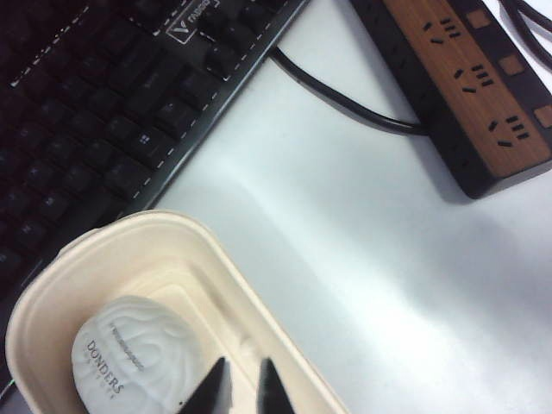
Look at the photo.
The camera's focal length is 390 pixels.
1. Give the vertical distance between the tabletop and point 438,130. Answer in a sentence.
Measured up from the tabletop, point 438,130 is at 1.7 centimetres.
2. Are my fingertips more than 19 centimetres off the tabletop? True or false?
False.
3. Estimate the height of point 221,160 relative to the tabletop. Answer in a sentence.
Measured up from the tabletop, point 221,160 is at 0.0 centimetres.
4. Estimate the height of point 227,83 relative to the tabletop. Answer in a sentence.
Measured up from the tabletop, point 227,83 is at 2.9 centimetres.
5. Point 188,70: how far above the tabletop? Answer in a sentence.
Relative to the tabletop, the height of point 188,70 is 4.0 centimetres.
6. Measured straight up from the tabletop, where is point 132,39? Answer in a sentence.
Relative to the tabletop, the height of point 132,39 is 4.5 centimetres.
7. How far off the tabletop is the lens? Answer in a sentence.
The camera is 25.2 centimetres above the tabletop.
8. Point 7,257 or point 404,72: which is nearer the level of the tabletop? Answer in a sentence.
The one that's lower is point 404,72.
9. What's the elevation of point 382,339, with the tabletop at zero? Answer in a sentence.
Point 382,339 is 0.0 centimetres above the tabletop.
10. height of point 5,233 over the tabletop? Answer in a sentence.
Point 5,233 is 3.9 centimetres above the tabletop.
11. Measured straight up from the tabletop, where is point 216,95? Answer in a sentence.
Point 216,95 is 2.8 centimetres above the tabletop.
